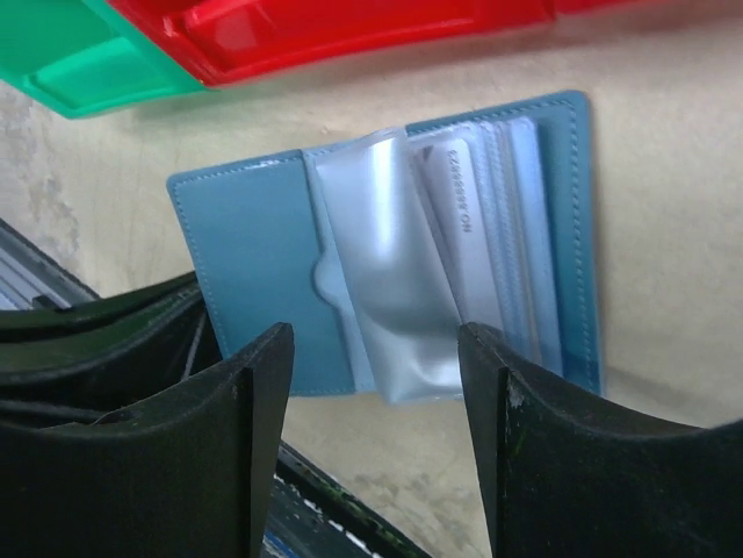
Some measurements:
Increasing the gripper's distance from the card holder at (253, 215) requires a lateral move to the right.
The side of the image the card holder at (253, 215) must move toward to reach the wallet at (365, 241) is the right.
